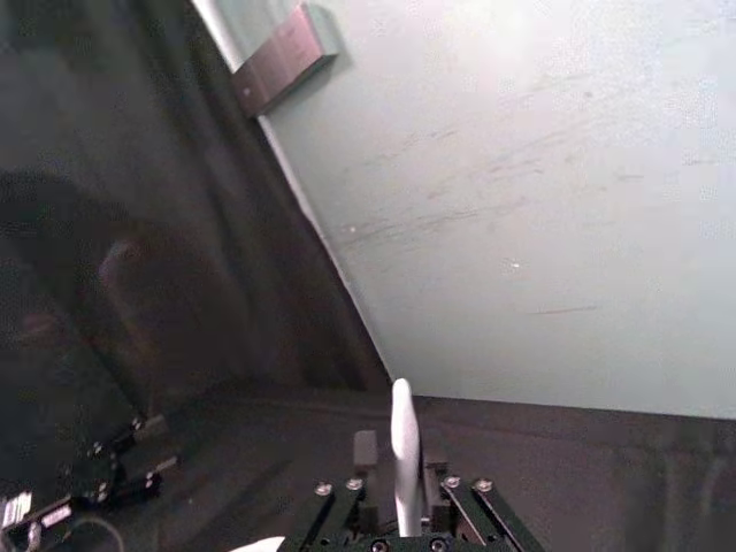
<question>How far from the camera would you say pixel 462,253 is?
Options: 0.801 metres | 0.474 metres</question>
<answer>0.801 metres</answer>
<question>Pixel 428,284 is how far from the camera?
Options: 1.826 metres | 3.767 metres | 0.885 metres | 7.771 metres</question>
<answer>0.885 metres</answer>
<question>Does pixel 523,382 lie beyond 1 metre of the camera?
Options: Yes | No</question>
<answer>No</answer>
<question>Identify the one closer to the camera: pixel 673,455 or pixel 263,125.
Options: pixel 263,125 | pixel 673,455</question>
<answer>pixel 673,455</answer>
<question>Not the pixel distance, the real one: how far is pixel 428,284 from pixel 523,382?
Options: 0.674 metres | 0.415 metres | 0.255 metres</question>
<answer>0.255 metres</answer>
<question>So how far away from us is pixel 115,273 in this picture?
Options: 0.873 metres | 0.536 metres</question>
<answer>0.873 metres</answer>
